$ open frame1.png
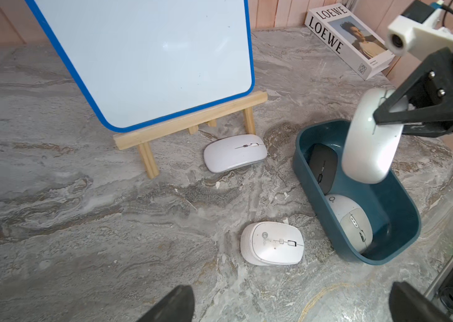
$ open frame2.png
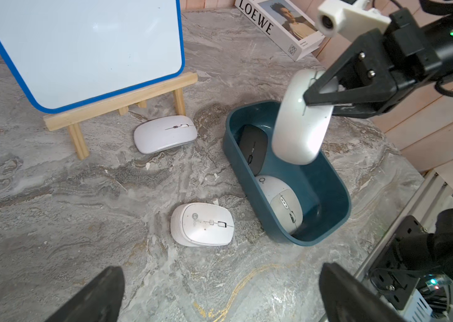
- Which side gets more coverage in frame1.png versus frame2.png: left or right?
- Left.
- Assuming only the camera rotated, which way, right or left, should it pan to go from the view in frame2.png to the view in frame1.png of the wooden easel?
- Left.
